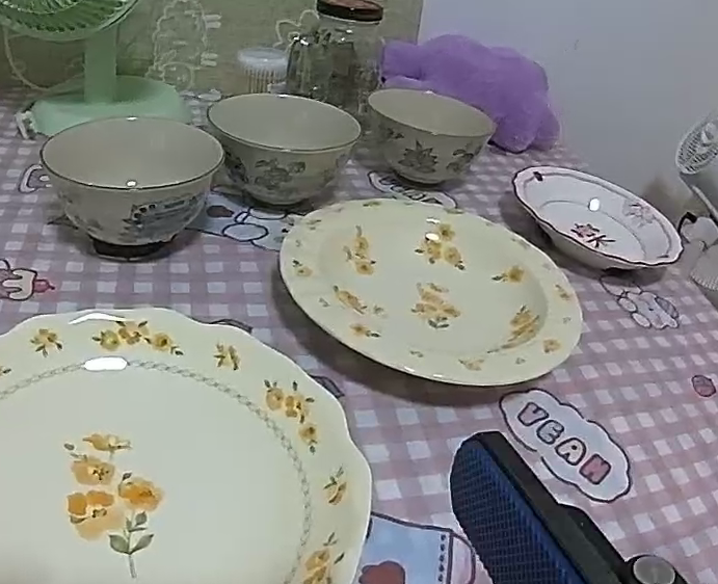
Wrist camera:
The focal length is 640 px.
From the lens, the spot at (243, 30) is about 0.704 metres away.
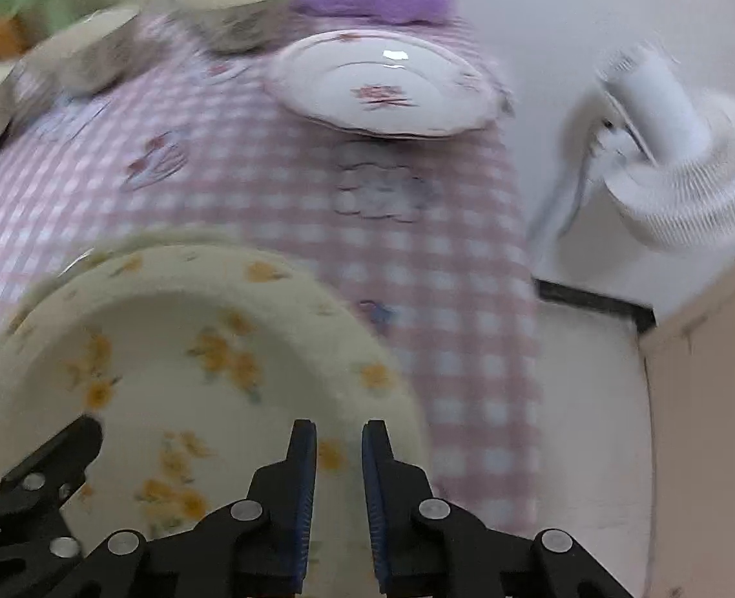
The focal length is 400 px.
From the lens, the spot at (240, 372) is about 0.147 metres away.
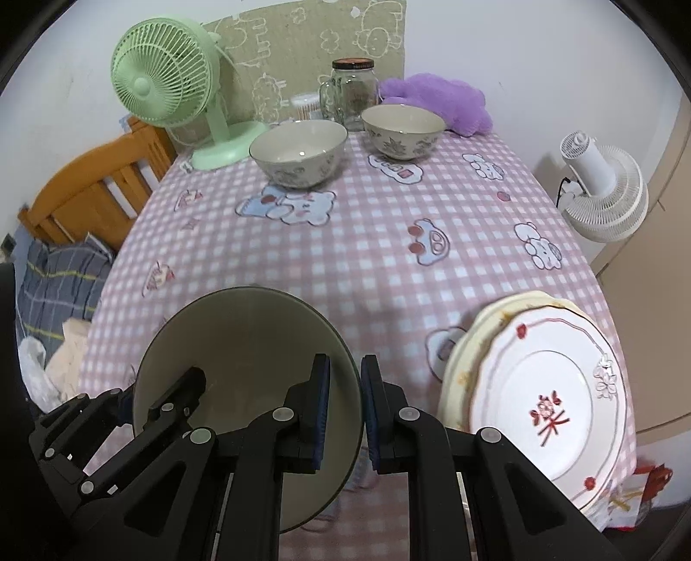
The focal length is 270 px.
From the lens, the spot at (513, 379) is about 0.169 metres away.
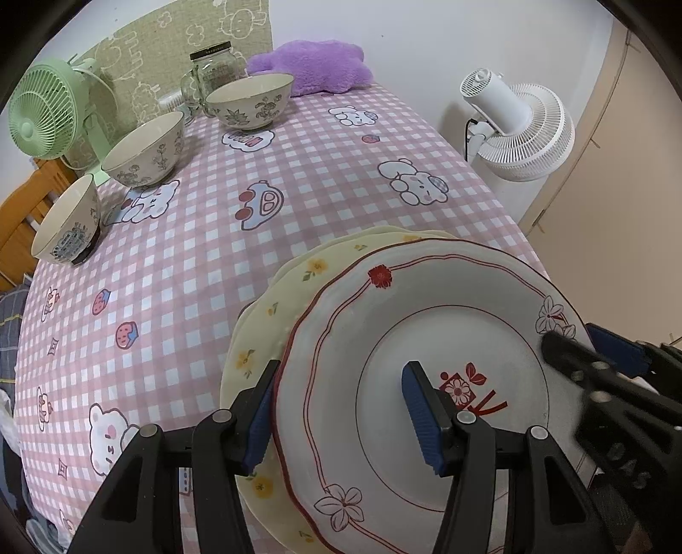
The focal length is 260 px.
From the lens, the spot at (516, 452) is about 0.059 metres away.
